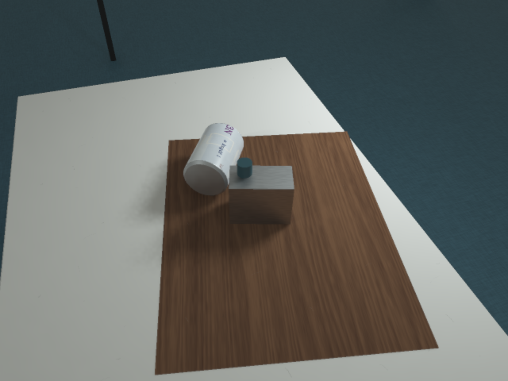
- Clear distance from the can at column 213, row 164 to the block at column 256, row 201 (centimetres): 0.5 cm
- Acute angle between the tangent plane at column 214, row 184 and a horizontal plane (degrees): 90°
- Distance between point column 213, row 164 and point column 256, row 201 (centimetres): 9.0 cm
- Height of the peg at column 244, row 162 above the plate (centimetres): 2.1 cm
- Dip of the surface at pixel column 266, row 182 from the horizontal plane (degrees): 0°
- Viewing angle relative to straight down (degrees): 45°
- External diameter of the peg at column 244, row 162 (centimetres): 2.3 cm
